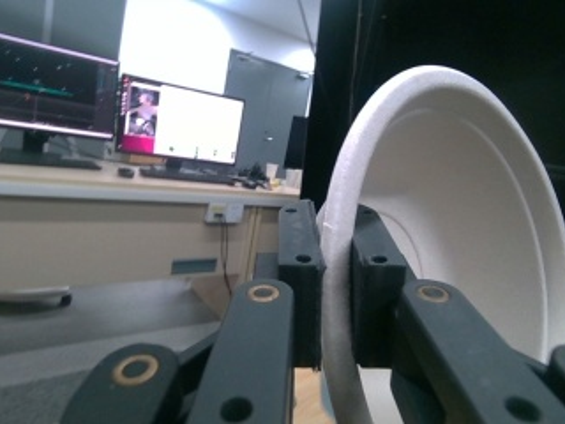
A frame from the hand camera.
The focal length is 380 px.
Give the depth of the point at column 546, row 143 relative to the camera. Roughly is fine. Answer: 4 feet.
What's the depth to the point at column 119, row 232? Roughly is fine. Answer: 5 feet.
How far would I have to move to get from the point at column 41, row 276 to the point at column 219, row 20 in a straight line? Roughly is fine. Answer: 12 feet.
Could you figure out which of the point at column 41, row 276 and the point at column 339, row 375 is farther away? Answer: The point at column 41, row 276.
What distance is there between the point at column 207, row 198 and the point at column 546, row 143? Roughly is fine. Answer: 4 feet.
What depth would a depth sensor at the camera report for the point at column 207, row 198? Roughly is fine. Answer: 5 feet.
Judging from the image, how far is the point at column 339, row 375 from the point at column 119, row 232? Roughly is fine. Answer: 5 feet.
